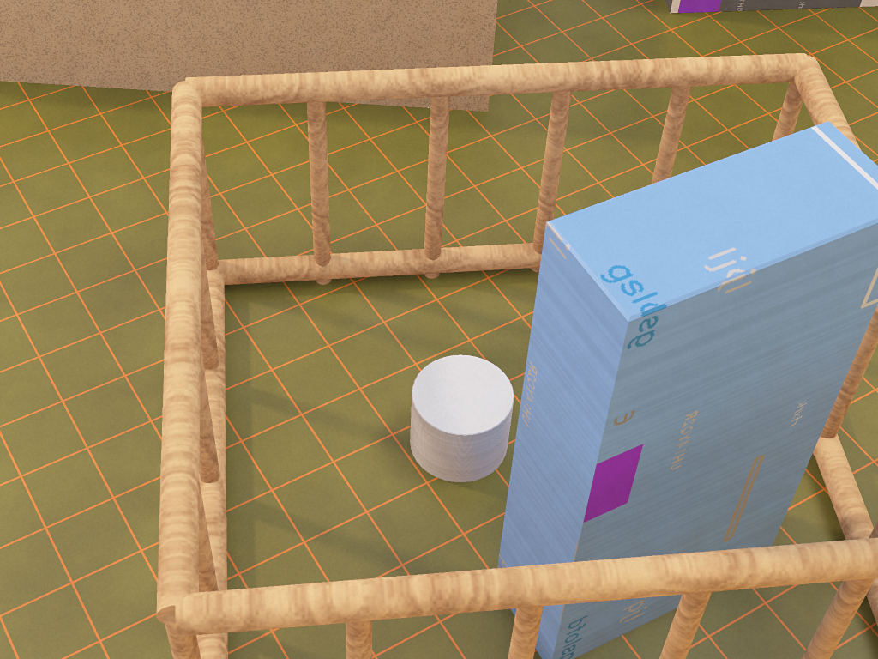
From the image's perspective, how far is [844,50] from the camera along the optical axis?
0.703 meters

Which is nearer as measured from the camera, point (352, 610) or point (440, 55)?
point (352, 610)

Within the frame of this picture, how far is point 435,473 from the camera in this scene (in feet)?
1.664

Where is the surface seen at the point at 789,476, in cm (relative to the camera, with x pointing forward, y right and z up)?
(43.8, 11.8, -5.0)

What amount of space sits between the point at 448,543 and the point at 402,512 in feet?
0.072

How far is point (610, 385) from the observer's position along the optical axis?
33.7 centimetres

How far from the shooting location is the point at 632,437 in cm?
36.1

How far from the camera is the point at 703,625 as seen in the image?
471mm

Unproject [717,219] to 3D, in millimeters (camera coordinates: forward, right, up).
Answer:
(341, 73, 29)

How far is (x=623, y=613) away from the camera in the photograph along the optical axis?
1.485ft

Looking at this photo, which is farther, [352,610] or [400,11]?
[400,11]

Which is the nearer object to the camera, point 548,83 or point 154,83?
point 548,83

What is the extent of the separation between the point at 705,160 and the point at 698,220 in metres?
0.311

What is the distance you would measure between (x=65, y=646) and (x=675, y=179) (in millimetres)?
269

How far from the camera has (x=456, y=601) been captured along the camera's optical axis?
1.150 feet

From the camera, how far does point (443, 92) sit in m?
0.499

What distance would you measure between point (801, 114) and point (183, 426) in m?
0.410

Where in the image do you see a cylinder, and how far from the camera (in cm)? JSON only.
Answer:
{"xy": [460, 418], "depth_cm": 48.9}
